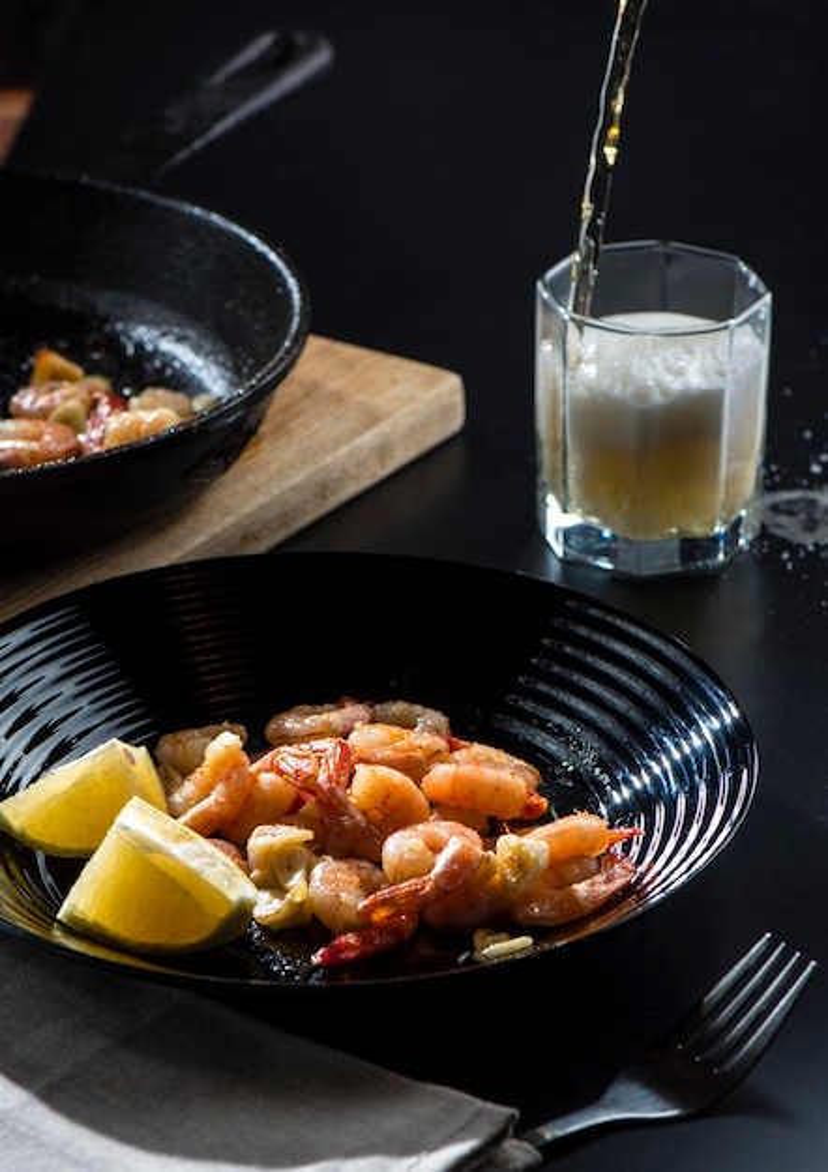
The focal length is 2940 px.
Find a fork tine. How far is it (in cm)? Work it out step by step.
Pixel: (731, 1015)
Edges: (699, 1058), (797, 952)
Size in the image = √((797 − 699)² + (1058 − 952)²) = 144 px
Actual size ≈ 3.8 cm
Depth = focal length × actual size / size in the image = 2940 × 3.8 / 144 = 77.6 cm
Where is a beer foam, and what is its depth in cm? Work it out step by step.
Pixel: (660, 358)
Edges: (570, 366), (761, 352)
Size in the image = √((761 − 570)² + (366 − 352)²) = 192 px
Actual size ≈ 6.4 cm
Depth = focal length × actual size / size in the image = 2940 × 6.4 / 192 = 98.0 cm
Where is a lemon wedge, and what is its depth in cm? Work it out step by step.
Pixel: (158, 888)
Edges: (77, 879), (255, 899)
Size in the image = √((255 − 77)² + (899 − 879)²) = 179 px
Actual size ≈ 4.8 cm
Depth = focal length × actual size / size in the image = 2940 × 4.8 / 179 = 78.8 cm
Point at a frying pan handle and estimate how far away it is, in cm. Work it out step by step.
Pixel: (218, 103)
Edges: (96, 176), (323, 36)
Size in the image = √((323 − 96)² + (176 − 36)²) = 267 px
Actual size ≈ 11.3 cm
Depth = focal length × actual size / size in the image = 2940 × 11.3 / 267 = 124.4 cm
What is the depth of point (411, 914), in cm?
79.5
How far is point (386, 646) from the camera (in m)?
0.946
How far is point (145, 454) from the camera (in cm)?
95.9
